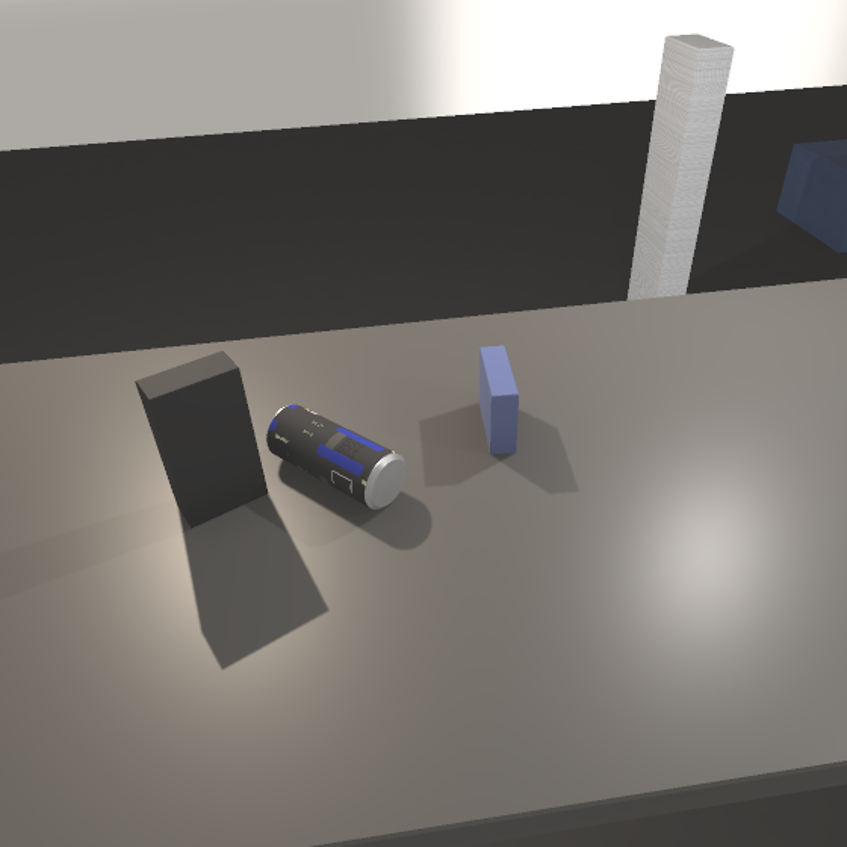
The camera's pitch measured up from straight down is 53 degrees.
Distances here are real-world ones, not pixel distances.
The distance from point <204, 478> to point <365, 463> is 13.6 cm.
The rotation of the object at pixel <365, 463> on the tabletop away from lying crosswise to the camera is 39 degrees.
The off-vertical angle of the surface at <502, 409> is 0 degrees.
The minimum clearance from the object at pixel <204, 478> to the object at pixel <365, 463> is 2.0 cm.
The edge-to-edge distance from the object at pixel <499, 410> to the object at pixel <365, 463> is 9.0 cm.
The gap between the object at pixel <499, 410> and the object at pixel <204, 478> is 21.1 cm.
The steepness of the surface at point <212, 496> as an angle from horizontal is 90 degrees.
